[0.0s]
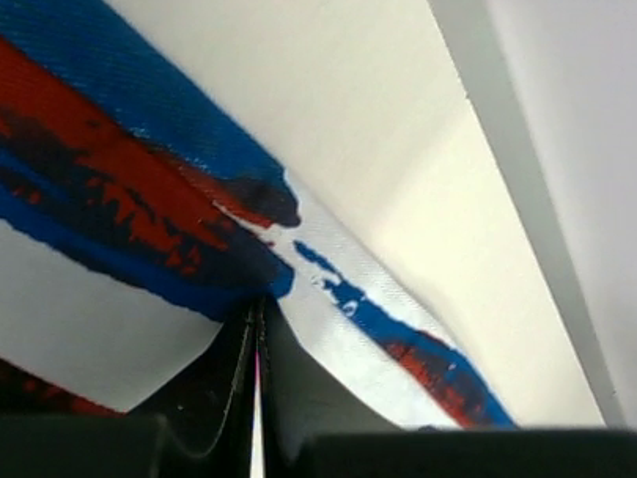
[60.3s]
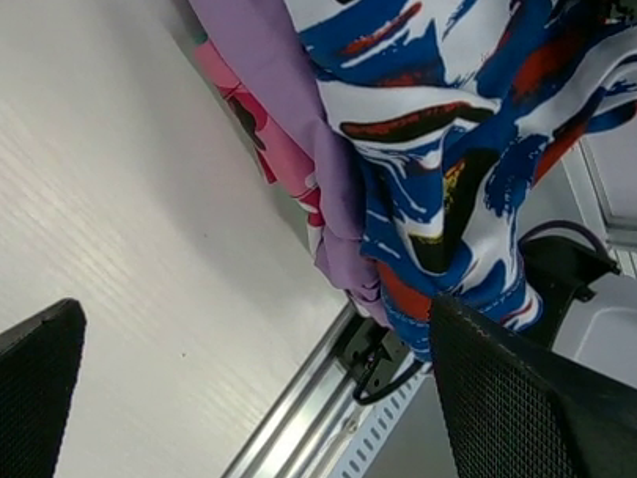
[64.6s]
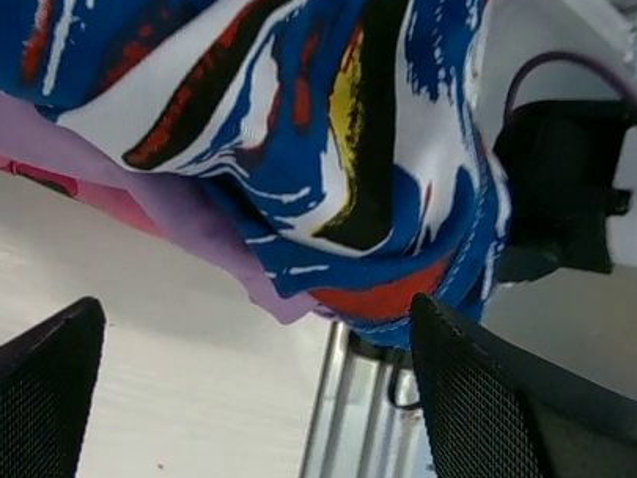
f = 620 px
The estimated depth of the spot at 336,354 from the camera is 394 mm.
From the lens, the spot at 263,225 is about 202 mm away.
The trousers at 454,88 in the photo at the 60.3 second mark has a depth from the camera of 289 mm.
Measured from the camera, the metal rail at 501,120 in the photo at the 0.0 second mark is 210 mm away.
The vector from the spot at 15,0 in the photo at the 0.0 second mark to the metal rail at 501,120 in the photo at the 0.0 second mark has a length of 162 mm.
